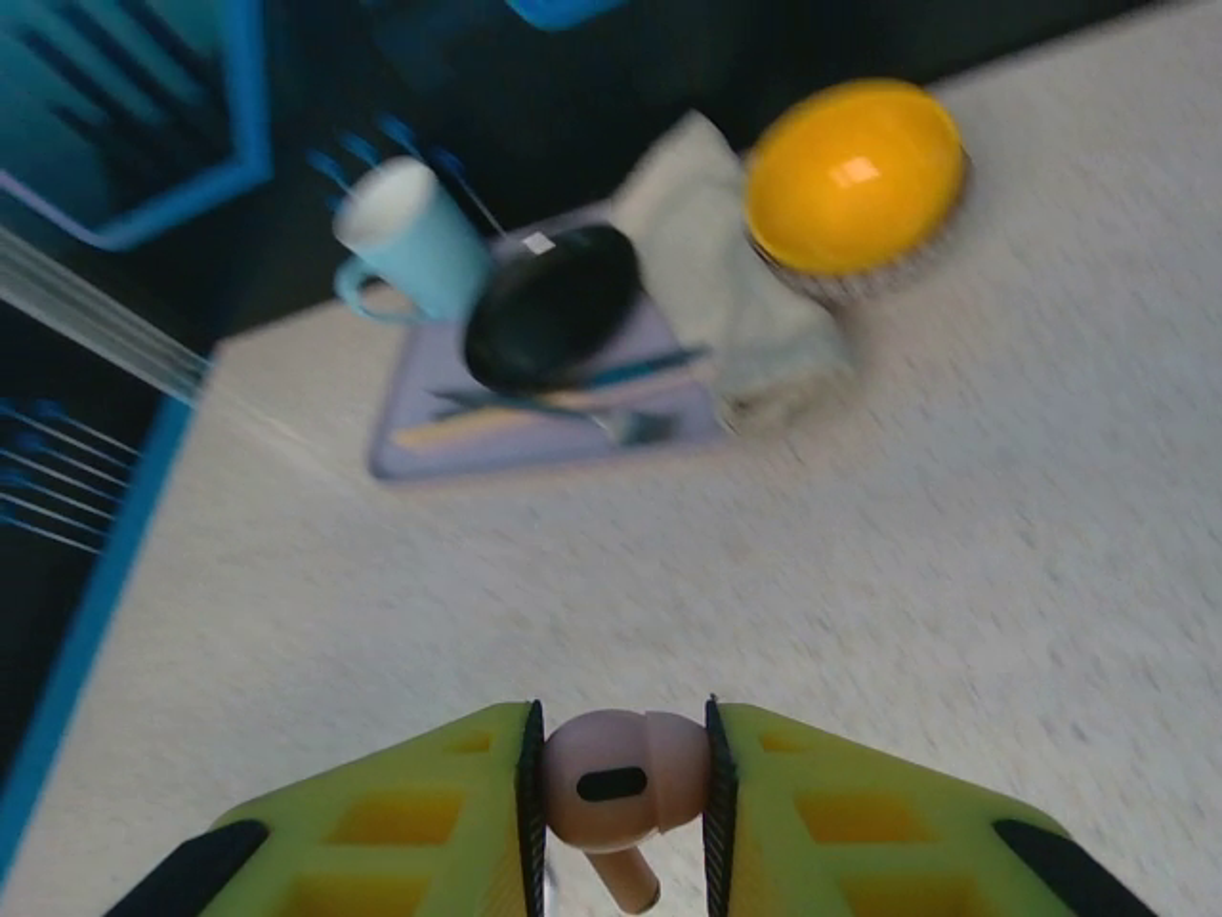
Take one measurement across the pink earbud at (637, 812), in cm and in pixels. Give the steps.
Physical size ≈ 1.7 cm
Opposite edges: (547, 812), (699, 812)
Size in pixels = 699 - 547 = 152 px
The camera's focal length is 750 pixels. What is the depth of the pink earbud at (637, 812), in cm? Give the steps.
Distance = focal length × physical size / size in pixels = 750 × 1.7 / 152 = 8.4 cm
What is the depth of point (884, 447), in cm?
39.3
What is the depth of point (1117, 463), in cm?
33.7
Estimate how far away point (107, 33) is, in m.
0.51
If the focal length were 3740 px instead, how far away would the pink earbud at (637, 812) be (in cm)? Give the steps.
Distance = focal length × physical size / size in pixels = 3740 × 1.7 / 152 = 41.8 cm
